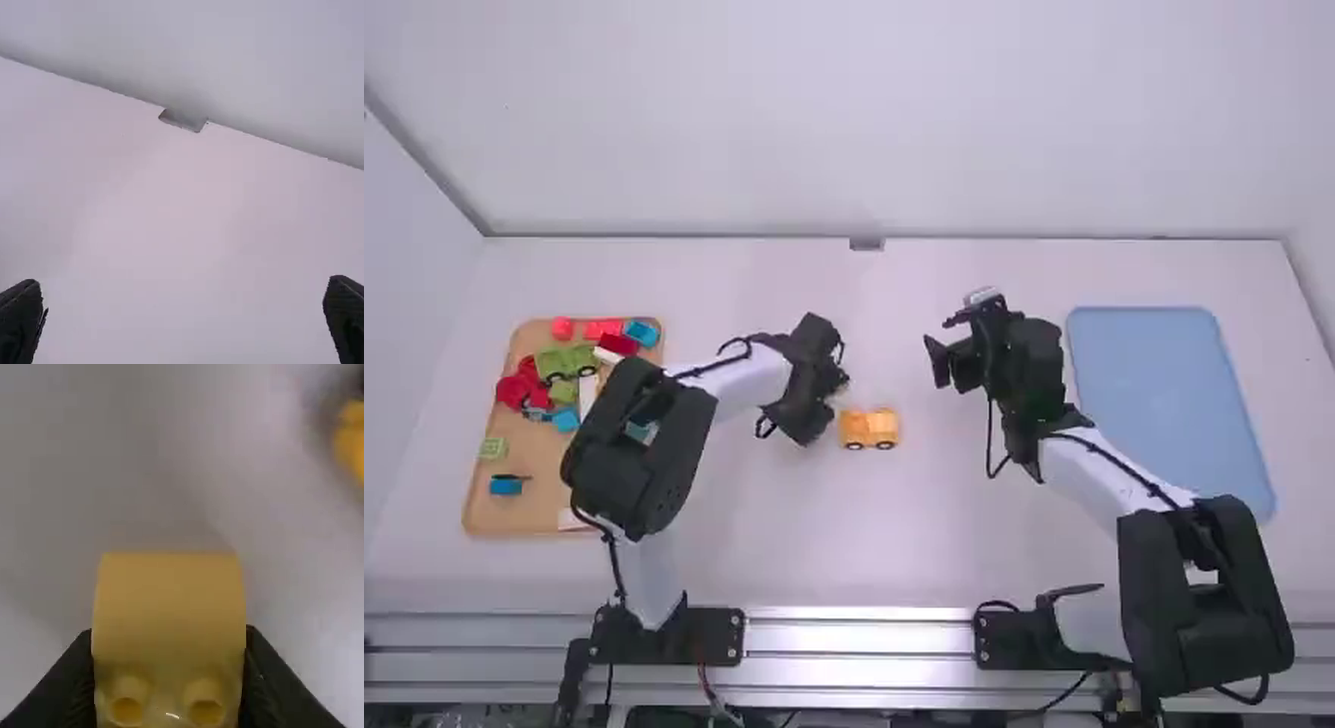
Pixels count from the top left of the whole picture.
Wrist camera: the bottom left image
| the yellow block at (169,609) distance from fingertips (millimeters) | 21 |
